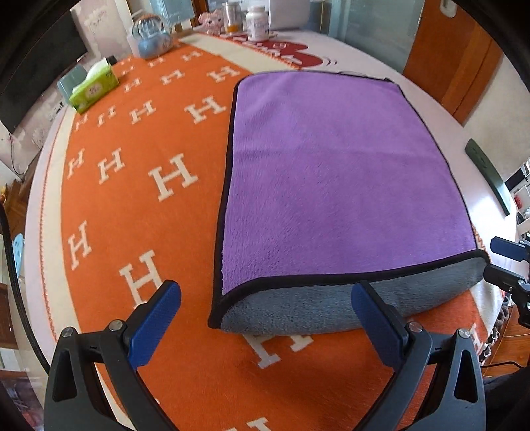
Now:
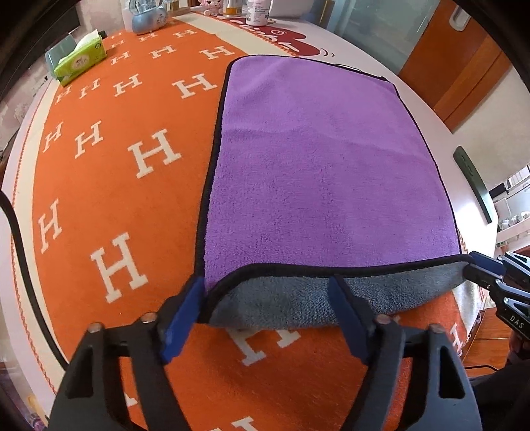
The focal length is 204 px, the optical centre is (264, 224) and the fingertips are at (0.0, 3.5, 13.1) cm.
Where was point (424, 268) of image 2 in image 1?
[436, 269]
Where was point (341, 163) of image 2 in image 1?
[347, 173]
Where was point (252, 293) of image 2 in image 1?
[263, 303]
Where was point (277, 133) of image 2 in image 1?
[284, 150]
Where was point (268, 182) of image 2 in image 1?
[278, 198]
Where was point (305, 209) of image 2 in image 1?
[313, 221]
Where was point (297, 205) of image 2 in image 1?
[306, 217]
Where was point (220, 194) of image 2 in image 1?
[234, 212]
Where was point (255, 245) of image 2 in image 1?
[267, 257]
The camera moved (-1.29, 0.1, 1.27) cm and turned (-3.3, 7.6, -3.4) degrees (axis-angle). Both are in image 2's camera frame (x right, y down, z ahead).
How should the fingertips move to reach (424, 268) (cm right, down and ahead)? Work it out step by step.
In image 1: (436, 269)
Lens distortion: too large to triangulate
Depth by eye ≈ 13.6 cm
Right of the camera ≈ 14.2 cm
Down from the camera ≈ 3.9 cm
From the fingertips = (right, down, depth) − fingertips = (14.2, 3.9, 13.6) − (0.0, 3.5, 13.1) = (14.2, 0.4, 0.5) cm
Is that point where the fingertips would close? no
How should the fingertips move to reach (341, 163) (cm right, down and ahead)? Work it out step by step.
In image 1: (347, 173)
Lens distortion: small
Without the rotation = (347, 173) rotated by (3.3, -7.6, 3.4) degrees = (321, 167)
Shift in x = 321 − 341 = -20 px
Pixels from centre = 321 − 264 = 57 px
Depth = (focal length × move right − pixels from centre × move ahead) / shift = (204 × (-1.29) − 57 × 1.27) / (-20) = (-263.16 − 72.39) / (-20) = -335.55 / (-20) = 16.8 cm
Right of the camera ≈ 6.9 cm
Down from the camera ≈ -5.4 cm
From the fingertips = (right, down, depth) − fingertips = (6.9, -5.4, 16.8) − (0.0, 3.5, 13.1) = (6.9, -8.9, 3.7) cm
Is that point where the fingertips would close? no
